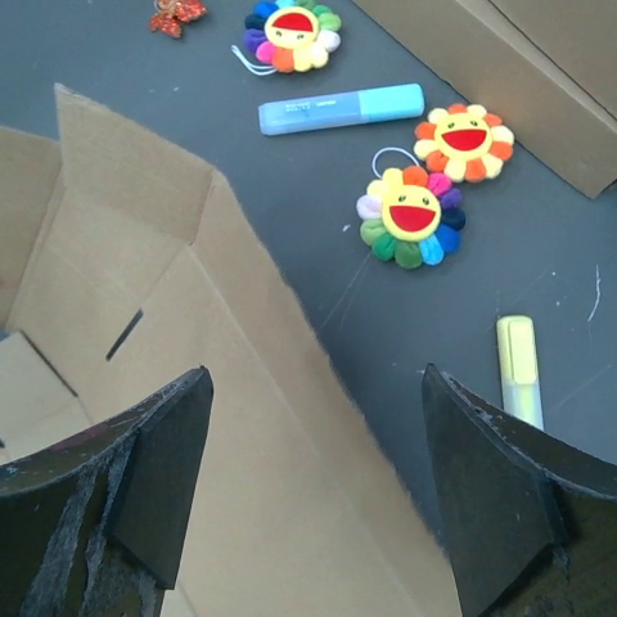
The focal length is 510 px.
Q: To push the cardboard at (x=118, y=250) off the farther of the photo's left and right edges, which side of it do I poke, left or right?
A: left
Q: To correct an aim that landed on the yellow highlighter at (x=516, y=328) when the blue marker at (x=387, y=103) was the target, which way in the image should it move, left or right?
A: left
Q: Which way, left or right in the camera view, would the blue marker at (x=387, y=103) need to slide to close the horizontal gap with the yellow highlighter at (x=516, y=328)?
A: right
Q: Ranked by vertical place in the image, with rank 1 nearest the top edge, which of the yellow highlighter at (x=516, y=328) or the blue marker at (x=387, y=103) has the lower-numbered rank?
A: the blue marker
